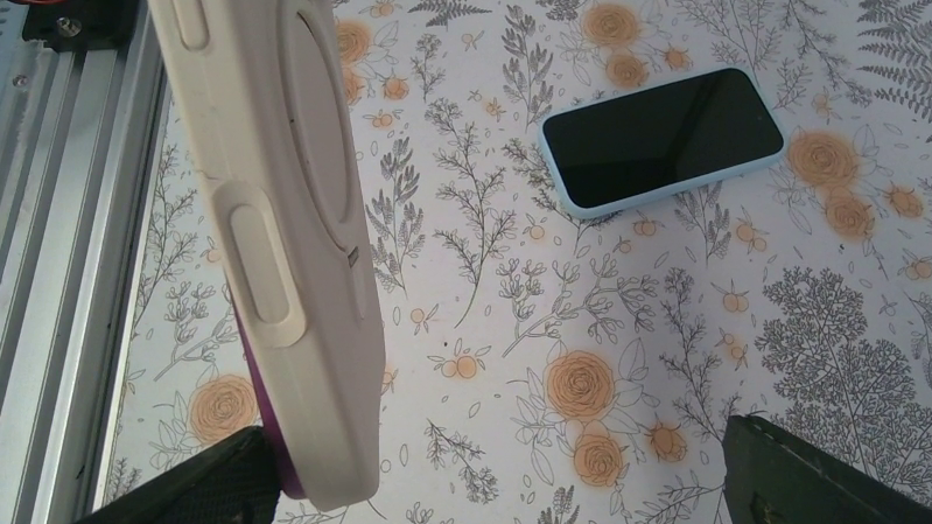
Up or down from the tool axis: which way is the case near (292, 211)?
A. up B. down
A
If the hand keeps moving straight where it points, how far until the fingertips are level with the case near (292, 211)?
0.2in
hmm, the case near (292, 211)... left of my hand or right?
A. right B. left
B
